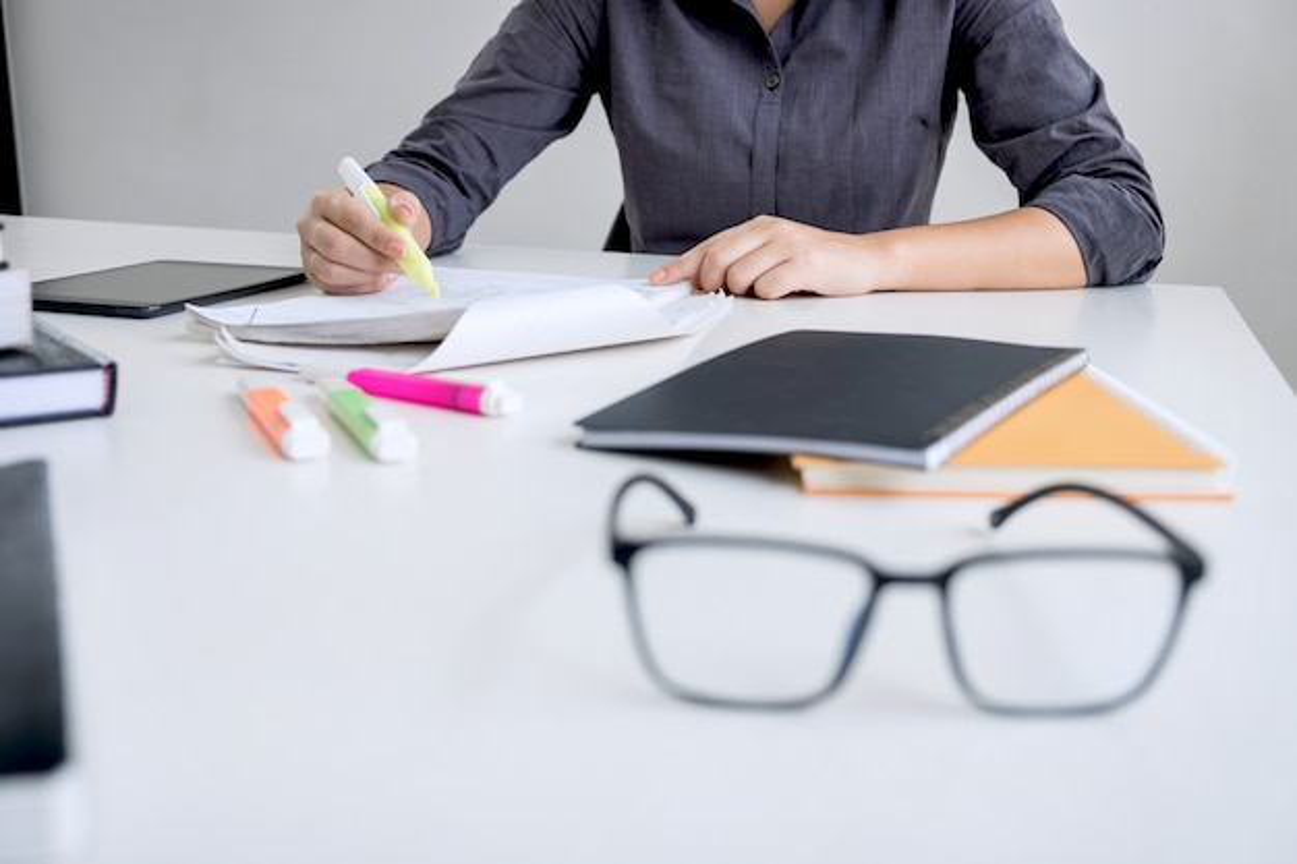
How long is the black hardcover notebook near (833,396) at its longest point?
18.4cm
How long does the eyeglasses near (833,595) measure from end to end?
15.7cm
